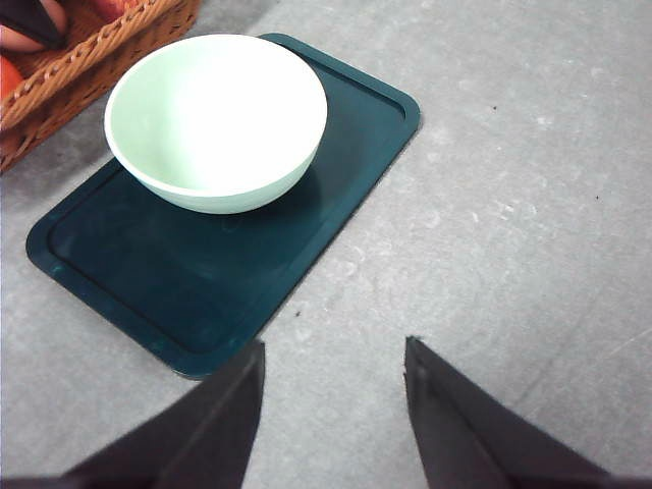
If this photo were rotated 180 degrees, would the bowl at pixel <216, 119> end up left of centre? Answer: no
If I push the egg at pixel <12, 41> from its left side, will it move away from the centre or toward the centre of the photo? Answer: toward the centre
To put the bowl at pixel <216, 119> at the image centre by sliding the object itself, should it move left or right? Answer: right
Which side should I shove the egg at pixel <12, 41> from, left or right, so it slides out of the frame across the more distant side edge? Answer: left
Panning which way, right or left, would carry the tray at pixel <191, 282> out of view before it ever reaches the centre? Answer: right
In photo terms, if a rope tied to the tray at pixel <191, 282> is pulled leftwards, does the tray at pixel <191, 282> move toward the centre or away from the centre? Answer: away from the centre
